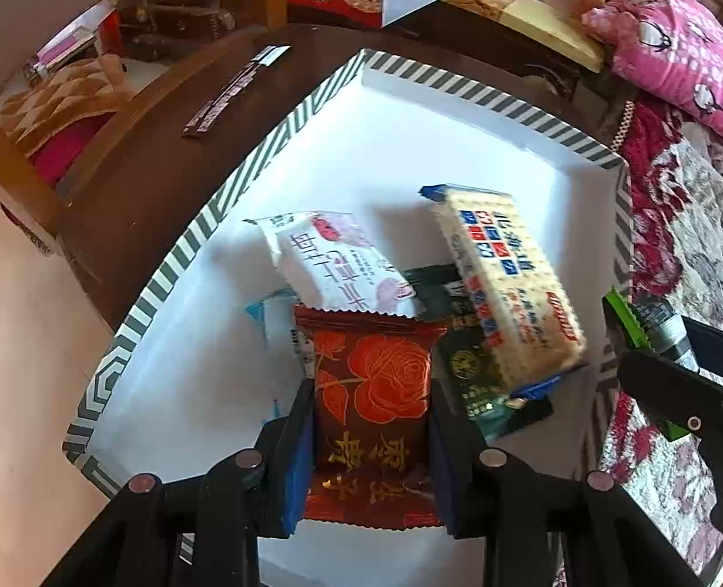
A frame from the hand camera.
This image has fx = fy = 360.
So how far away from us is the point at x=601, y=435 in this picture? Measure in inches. Close to 5.2 inches.
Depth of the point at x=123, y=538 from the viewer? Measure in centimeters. I'd estimate 5.0 centimeters.
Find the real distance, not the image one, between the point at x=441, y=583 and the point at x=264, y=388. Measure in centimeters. Looks like 13.3 centimeters.
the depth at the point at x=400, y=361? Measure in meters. Roughly 0.106 meters.
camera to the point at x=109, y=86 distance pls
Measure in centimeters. 50.3 centimeters or so.
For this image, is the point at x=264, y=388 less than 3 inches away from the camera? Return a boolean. false
